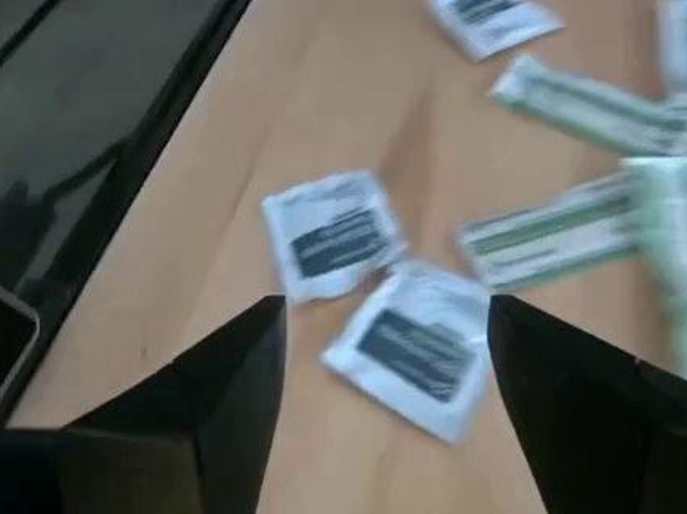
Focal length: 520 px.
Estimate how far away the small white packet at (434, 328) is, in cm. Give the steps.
True size ≈ 5.5 cm
Edges: (387, 404), (465, 279)
Size in pixels = √((465 − 387)² + (404 − 279)²) = 147 px
Distance = focal length × true size / size in pixels = 520 × 5.5 / 147 = 19.5 cm
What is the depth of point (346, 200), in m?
0.220
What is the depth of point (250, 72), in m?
0.286
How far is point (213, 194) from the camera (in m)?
0.239
